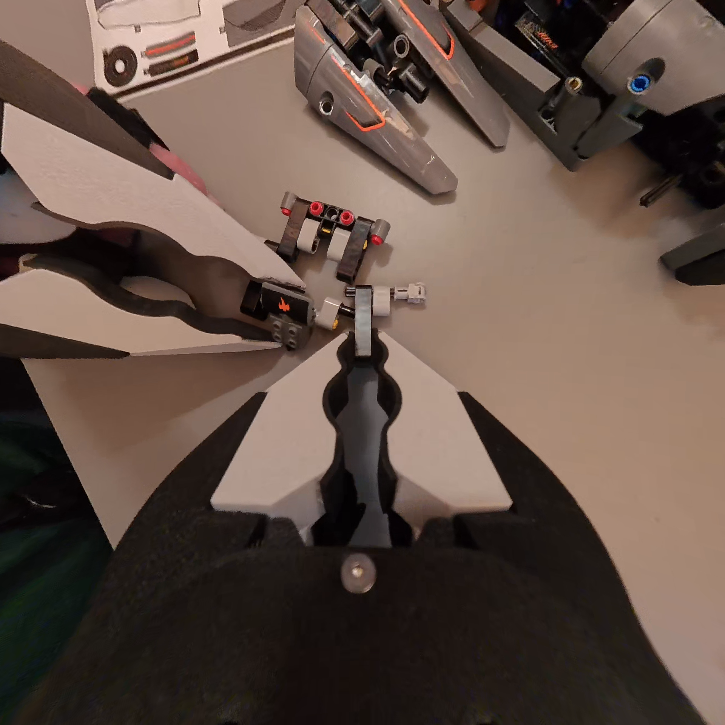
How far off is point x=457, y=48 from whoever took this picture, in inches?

roughly 5.5in

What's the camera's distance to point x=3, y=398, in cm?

roughly 27.7cm

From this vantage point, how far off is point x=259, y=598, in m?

roughly 0.046m

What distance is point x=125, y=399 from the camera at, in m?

roughly 0.182m

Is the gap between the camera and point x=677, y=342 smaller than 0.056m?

no

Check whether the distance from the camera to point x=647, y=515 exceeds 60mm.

yes

